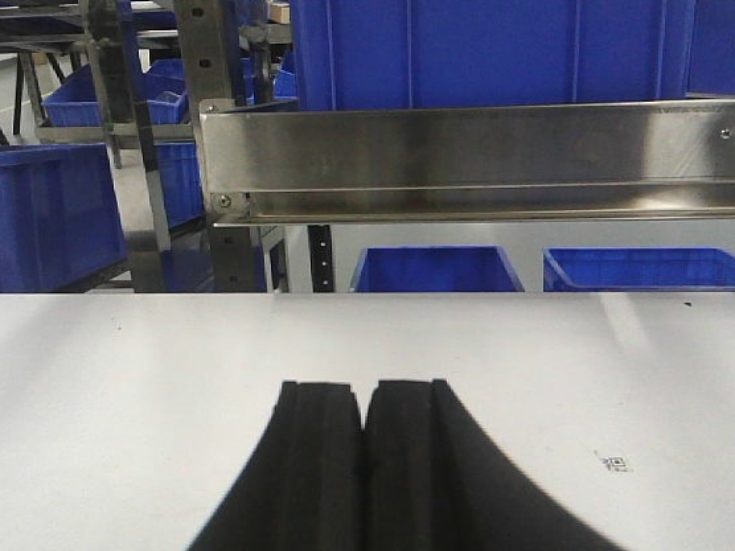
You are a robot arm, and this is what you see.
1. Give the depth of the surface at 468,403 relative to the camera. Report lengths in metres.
roughly 0.470 metres
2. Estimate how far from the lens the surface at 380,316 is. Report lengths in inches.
roughly 22.6 inches
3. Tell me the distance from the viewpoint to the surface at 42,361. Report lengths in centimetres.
roughly 52.7 centimetres
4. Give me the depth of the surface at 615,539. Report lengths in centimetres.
roughly 36.7 centimetres
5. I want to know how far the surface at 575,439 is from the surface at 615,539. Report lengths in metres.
roughly 0.079 metres
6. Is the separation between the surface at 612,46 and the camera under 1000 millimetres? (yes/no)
yes
